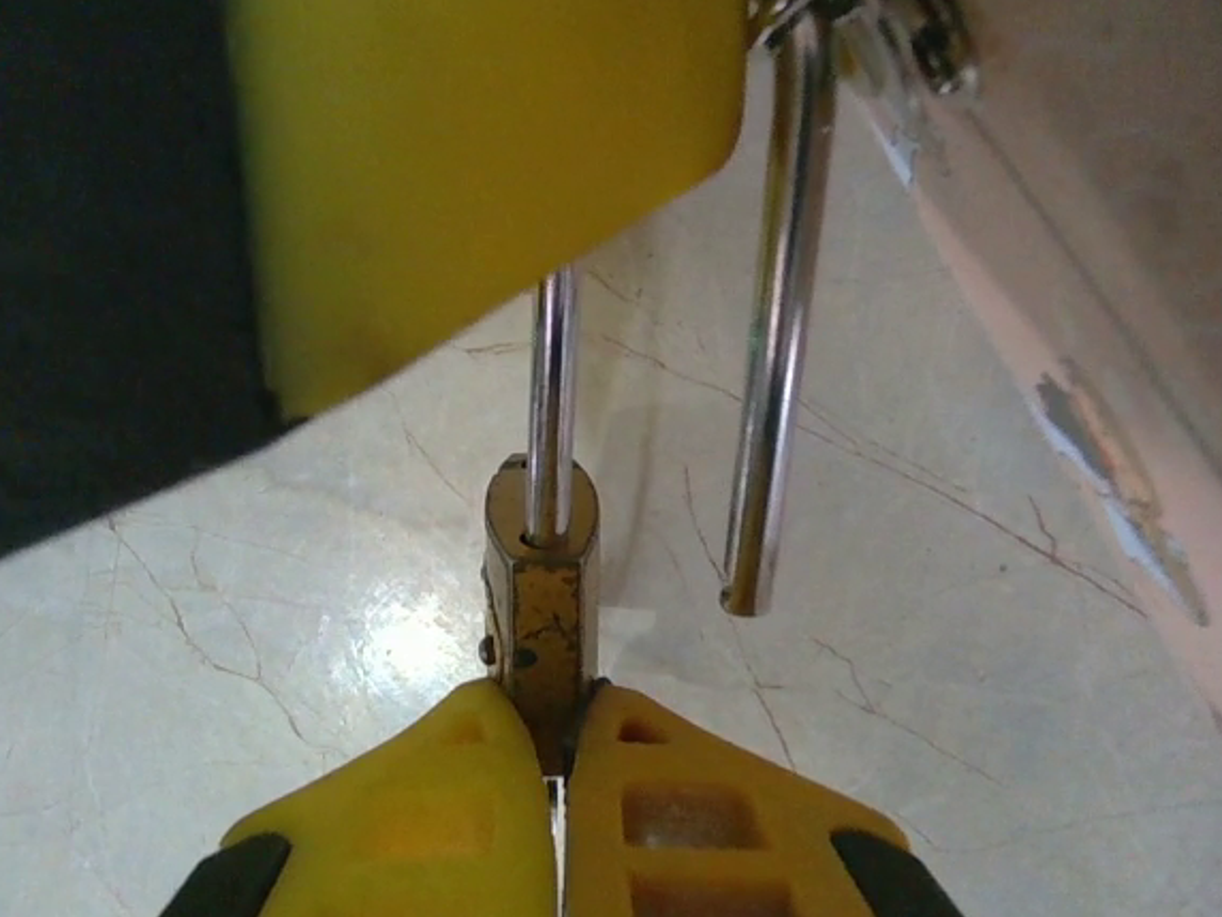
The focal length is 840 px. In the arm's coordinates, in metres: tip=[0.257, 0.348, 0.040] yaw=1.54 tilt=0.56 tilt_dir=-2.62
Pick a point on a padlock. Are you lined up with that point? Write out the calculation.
Padlock: pixel (539, 608)
Where the gripper would land: (617, 677)
Error right in the image ≈ 0.001 m
Error up in the image ≈ 0.016 m
Image right, in the arm's axes = (cos(yaw), sin(yaw)) = (cos(1.54), sin(1.54)) = (0.031, 1.000)
Image up, in the arm's axes = (-sin(yaw), cos(yaw)) = (-1.000, 0.031)
Move = error right * image right + error up * image up = 0.001 * (0.031, 1.000) + 0.016 * (-1.000, 0.031) = (-0.016, 0.001) m
Target = tip + move = (0.257, 0.348) + (-0.016, 0.001) = (0.241, 0.349) m
Distance to move = sqrt((-0.016)^2 + 0.001^2) = 0.016 m
Lined up (within 0.02 m)? 0.016 < 0.02, so yes
